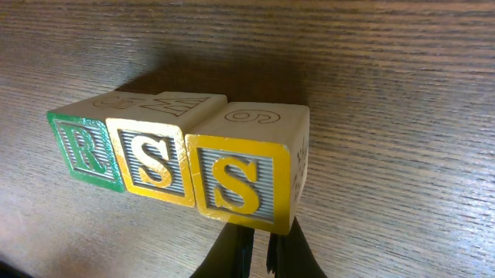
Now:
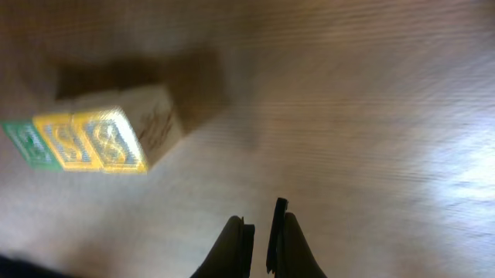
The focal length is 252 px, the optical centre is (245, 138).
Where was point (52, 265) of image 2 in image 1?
[31, 274]
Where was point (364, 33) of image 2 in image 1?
out of view
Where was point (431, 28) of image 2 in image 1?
out of view
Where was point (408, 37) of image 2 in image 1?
out of view
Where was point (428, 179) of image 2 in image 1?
out of view
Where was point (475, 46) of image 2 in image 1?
out of view
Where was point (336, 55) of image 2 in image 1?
out of view
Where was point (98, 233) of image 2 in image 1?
[110, 256]
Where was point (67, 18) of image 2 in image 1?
out of view
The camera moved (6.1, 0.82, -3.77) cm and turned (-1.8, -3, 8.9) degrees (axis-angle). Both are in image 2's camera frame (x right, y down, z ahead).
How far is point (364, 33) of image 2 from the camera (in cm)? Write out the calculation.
In image 1: out of view, so can't triangulate
Depth ≈ 8.4 cm
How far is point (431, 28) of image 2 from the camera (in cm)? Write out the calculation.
In image 1: out of view, so can't triangulate
Depth ≈ 7.8 cm
